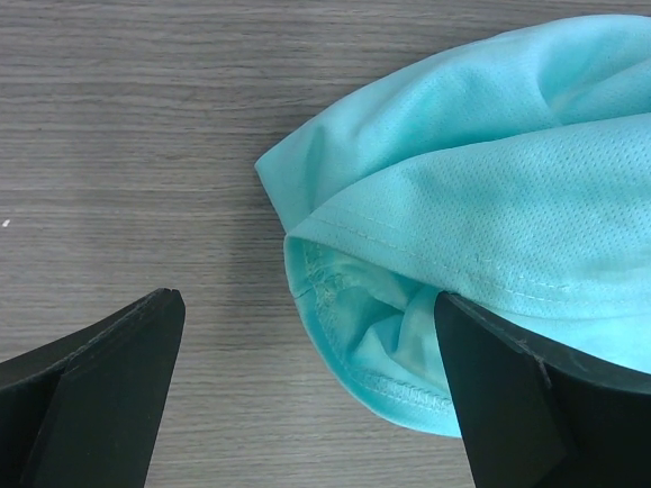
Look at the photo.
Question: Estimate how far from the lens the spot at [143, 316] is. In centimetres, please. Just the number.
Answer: 11.7

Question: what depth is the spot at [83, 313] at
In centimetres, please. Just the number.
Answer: 19.3

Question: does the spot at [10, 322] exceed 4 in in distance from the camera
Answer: Yes

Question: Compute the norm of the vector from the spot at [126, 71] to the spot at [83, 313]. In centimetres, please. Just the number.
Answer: 10.7

